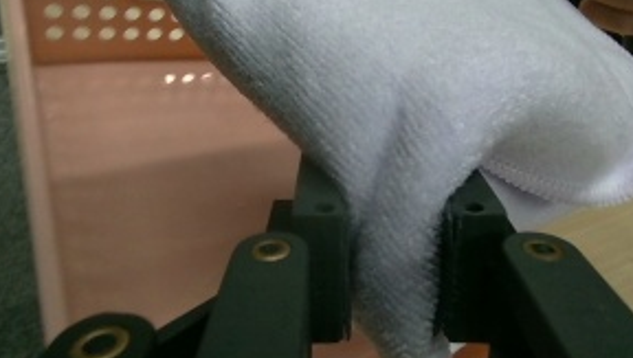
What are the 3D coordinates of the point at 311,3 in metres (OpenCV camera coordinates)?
(-0.001, -0.034, 0.091)

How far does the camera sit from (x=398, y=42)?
9.0 cm

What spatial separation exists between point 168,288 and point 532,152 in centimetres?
19.4

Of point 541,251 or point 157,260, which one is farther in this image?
point 157,260

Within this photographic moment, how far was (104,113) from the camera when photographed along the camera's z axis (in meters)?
0.299

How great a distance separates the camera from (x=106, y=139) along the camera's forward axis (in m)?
0.289

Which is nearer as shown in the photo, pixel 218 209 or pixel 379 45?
pixel 379 45

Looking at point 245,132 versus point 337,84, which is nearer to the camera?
point 337,84

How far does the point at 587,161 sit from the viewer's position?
137 millimetres

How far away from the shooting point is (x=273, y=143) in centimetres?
33.5

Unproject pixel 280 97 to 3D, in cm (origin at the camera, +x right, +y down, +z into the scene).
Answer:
(-0.7, -1.5, 9.0)

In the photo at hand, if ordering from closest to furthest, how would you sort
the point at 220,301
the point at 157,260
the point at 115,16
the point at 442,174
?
the point at 220,301 → the point at 442,174 → the point at 157,260 → the point at 115,16

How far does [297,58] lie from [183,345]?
0.169 ft

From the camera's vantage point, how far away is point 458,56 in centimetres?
9.0

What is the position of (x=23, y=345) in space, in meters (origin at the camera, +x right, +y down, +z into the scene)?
(-0.466, 0.264, 0.792)

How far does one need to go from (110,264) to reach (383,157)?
0.204 meters

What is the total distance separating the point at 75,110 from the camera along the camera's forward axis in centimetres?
29.2

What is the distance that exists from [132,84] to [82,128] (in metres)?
0.051

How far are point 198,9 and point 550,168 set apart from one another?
4.08 inches

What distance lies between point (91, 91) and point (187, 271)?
0.137 metres

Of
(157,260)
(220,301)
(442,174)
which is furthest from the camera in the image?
(157,260)

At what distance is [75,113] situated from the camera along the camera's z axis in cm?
29.1

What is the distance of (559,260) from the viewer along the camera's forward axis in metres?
0.069
